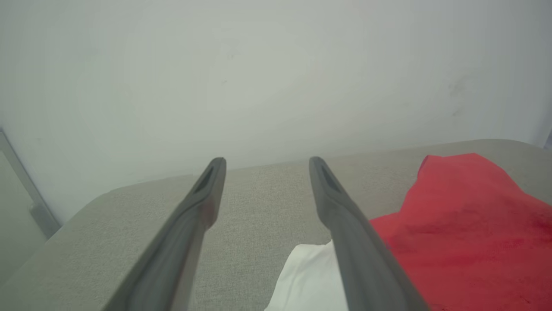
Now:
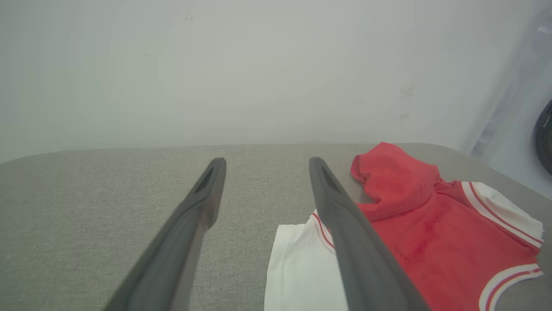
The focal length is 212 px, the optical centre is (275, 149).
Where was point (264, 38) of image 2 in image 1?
[301, 58]
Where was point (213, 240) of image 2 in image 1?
[284, 254]
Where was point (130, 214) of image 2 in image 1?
[209, 233]
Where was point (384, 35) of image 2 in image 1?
[423, 32]
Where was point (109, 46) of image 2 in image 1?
[170, 89]
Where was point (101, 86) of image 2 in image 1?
[166, 123]
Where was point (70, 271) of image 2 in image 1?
hidden
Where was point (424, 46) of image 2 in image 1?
[470, 35]
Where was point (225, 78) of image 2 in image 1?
[269, 101]
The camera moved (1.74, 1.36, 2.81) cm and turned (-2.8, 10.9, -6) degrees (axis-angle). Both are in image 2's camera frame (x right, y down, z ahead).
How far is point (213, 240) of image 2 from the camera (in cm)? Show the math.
Same point in image 1: (284, 254)
Lens distortion: small
Corrected for the turn = (284, 254) rotated by (2.8, -10.9, 6) degrees = (233, 241)
Shift in x = 233 - 213 = 20 px
Pixels from centre = 233 - 275 = -42 px
Depth = (focal length * move right - pixels from centre * move ahead) / shift = (212 * 1.74 - (-42) * 2.81) / 20 = (368.88 - (-118.02)) / 20 = 486.9 / 20 = 24.3 cm
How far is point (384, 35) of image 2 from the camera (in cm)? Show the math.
Same point in image 1: (423, 32)
Lens distortion: too large to triangulate
Depth by eye: about 63.1 cm
